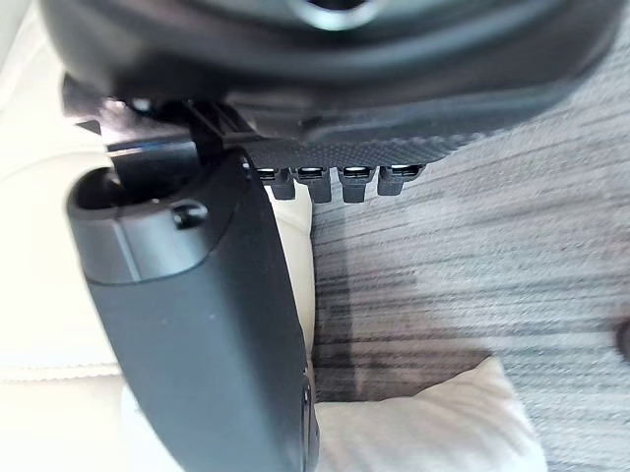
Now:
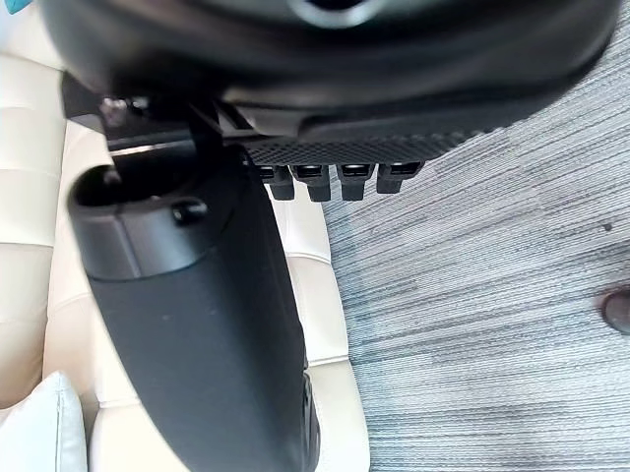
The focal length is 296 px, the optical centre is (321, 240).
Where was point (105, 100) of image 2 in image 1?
on the gripper
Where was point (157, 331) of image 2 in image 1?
on the gripper
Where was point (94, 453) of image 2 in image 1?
out of view
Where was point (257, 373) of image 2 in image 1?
on the gripper
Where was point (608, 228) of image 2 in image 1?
out of view
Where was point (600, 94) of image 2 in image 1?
out of view
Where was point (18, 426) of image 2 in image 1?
out of view
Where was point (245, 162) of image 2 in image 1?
on the gripper
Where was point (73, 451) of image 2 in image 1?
out of view
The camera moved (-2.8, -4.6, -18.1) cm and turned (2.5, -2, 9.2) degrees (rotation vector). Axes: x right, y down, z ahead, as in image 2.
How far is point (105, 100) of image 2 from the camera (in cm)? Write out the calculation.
Same point in image 1: it moves with the camera, so can't triangulate
Depth ≈ 5.2 cm
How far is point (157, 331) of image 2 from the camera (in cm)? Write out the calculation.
Same point in image 1: it moves with the camera, so can't triangulate
Depth ≈ 5.6 cm
